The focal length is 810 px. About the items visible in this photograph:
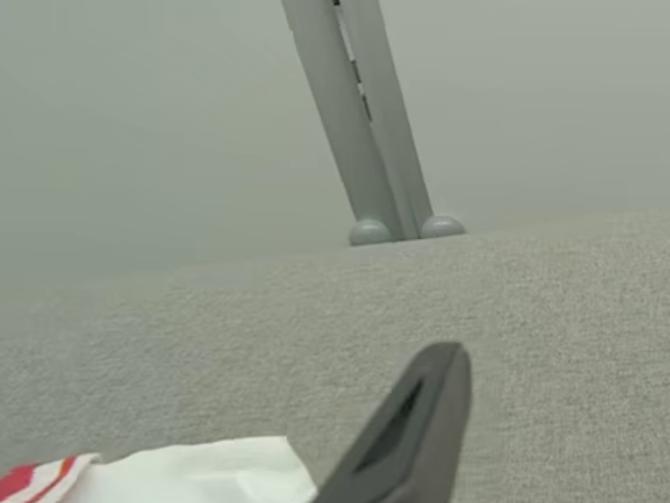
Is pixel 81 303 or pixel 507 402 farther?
pixel 81 303

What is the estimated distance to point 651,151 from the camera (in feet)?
2.181

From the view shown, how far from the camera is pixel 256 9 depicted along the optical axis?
720 mm

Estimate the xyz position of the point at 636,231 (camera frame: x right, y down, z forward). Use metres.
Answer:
(0.148, -0.011, 0.387)

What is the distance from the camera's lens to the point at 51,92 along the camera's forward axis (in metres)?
0.806

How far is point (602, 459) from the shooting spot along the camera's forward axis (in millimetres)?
248

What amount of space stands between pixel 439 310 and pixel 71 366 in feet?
0.544

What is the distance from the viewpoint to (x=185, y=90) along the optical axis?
773 millimetres

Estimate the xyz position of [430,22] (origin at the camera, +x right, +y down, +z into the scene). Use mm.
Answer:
(77, -184, 671)

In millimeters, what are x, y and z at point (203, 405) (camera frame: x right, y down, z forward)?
(-48, 61, 344)

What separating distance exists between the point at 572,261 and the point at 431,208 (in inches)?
15.23

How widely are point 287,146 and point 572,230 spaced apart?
16.07 inches

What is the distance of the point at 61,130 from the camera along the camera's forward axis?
82.2 centimetres

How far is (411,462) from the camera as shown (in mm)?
88

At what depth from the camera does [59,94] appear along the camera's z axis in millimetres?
804

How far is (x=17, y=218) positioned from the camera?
0.882 meters

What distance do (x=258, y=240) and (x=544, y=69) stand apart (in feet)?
1.057

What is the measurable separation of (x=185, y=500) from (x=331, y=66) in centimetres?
55.1

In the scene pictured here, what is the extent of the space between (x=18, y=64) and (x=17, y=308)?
37.0cm
